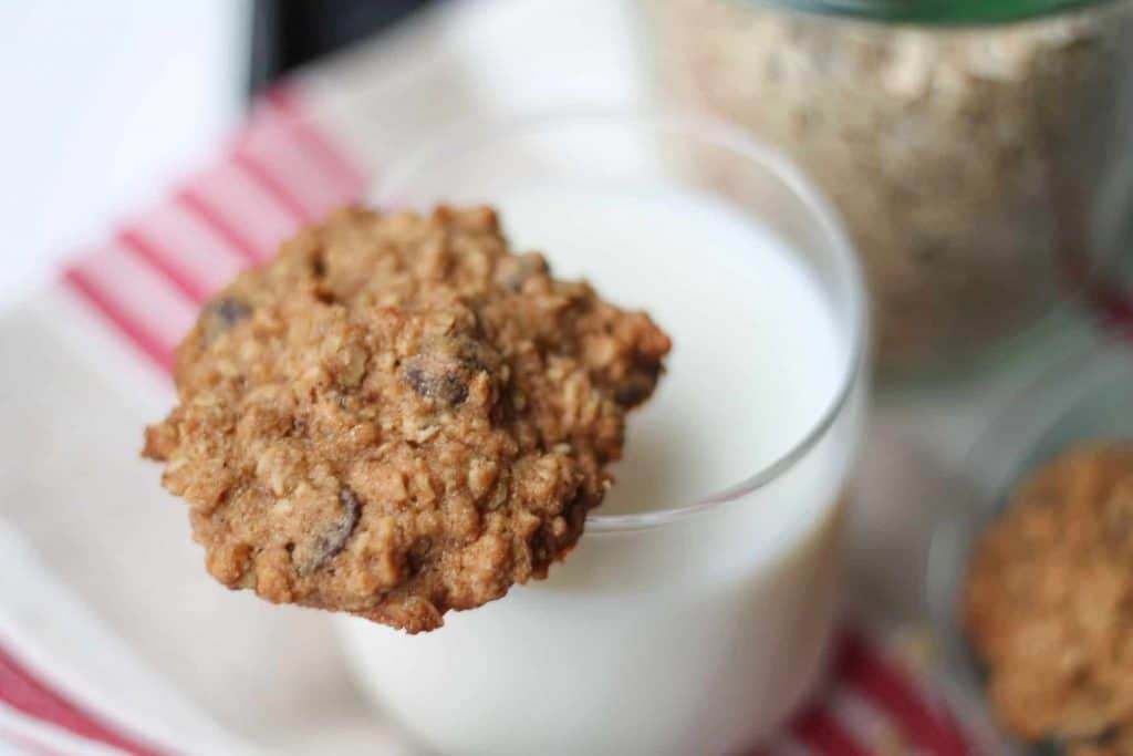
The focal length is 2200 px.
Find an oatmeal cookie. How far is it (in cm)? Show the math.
Location: (397, 416)
Edge pixels: (162, 479), (665, 343)
Span in pixels = √((665 - 162)² + (479 - 343)²) = 521 px
Physical span ≈ 6.5 cm
Distance from the camera = focal length × physical span / span in pixels = 2200 × 6.5 / 521 = 27.4 cm
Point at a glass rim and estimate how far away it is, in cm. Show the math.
Location: (755, 155)
Edge pixels: (476, 118), (840, 411)
Span in pixels = √((840 - 476)² + (411 - 118)²) = 467 px
Physical span ≈ 7.1 cm
Distance from the camera = focal length × physical span / span in pixels = 2200 × 7.1 / 467 = 33.4 cm
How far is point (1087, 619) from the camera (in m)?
0.325
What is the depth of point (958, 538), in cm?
35.1
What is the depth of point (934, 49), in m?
0.336
